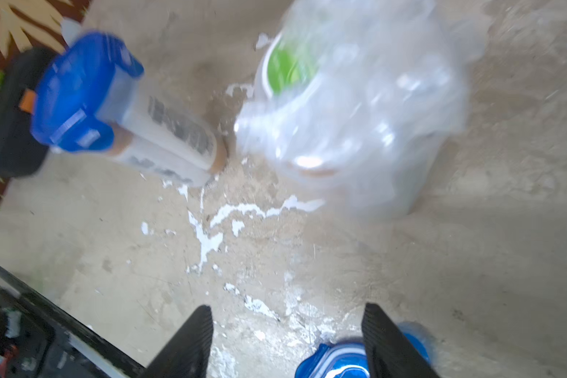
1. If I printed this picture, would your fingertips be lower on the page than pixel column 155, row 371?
no
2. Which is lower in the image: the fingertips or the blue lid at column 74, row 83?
the fingertips
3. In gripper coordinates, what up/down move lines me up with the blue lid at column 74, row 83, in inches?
up 2.6 inches
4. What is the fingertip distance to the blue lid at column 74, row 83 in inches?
8.0 inches
